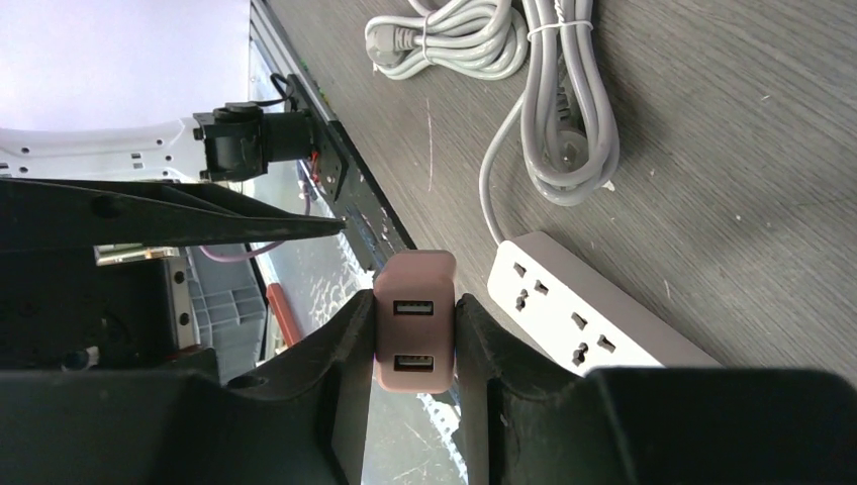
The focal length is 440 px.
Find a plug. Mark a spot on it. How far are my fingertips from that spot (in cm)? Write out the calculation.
Where the fingertips would meet: at (414, 301), depth ≈ 14.9 cm
Plug: at (414, 283), depth ≈ 13.5 cm
Forward = object depth - fingertip depth = 13.5 - 14.9 = -1.4 cm
Right of the fingertips ≈ 0.0 cm
Down from the fingertips ≈ -0.7 cm
Total distance = √(forward² + right² + down²) = √((-1.4)² + 0.0² + (-0.7)²) = 1.6 cm
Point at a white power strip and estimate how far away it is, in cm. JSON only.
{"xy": [593, 328], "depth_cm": 23.6}
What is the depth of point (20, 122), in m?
0.692
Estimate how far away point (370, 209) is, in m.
0.502
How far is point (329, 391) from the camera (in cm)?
7.3
